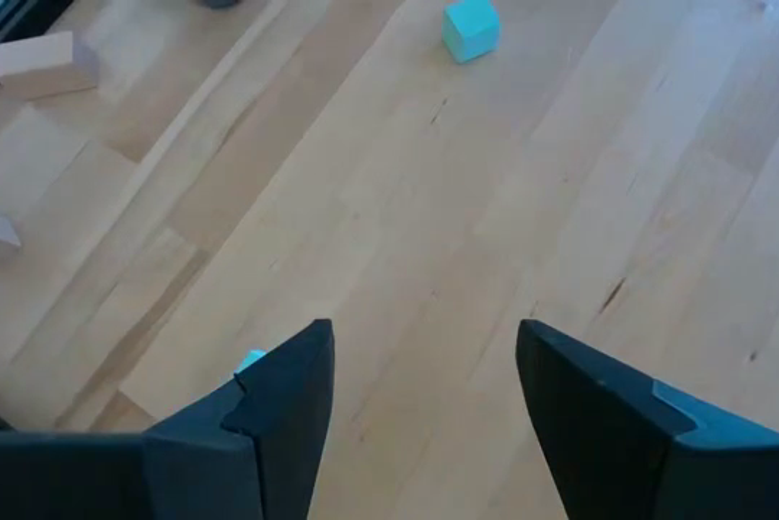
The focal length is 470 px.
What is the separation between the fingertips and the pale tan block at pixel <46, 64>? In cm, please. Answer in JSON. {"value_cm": 37.8}
